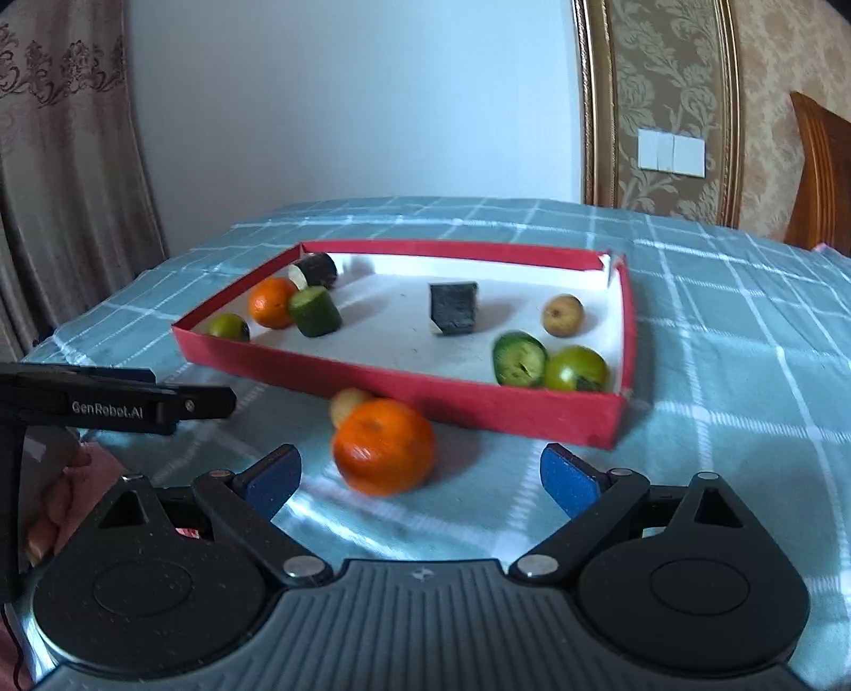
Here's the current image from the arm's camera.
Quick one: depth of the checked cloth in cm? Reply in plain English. Somewhere near 23.8cm.
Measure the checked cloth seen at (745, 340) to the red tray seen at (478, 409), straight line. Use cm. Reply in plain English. Roughly 23.8cm.
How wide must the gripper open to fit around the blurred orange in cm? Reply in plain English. 4.4cm or so.
